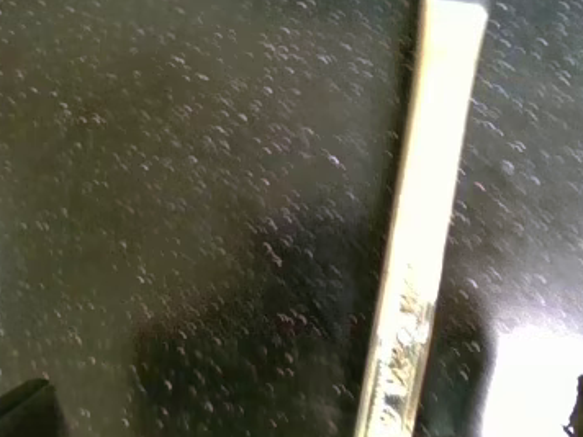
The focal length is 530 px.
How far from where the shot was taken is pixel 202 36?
125mm

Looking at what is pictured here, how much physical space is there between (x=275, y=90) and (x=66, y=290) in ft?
0.220

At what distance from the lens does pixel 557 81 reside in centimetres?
12.1

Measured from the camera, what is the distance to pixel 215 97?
12.4 cm

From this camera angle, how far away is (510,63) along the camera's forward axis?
0.403 feet

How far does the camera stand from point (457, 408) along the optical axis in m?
0.118

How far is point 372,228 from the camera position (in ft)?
0.397

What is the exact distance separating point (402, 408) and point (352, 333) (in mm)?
19

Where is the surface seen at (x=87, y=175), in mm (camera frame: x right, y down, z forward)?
(-47, -10, 125)

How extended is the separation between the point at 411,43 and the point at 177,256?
74mm

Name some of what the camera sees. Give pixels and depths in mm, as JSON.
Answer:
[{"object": "wrench", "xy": [423, 249], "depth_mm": 118}]

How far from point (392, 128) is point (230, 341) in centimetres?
6.1

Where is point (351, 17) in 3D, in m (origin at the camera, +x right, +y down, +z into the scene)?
(0.014, -0.047, 0.124)

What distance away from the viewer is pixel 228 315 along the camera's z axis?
0.399ft

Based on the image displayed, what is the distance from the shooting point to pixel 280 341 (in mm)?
121
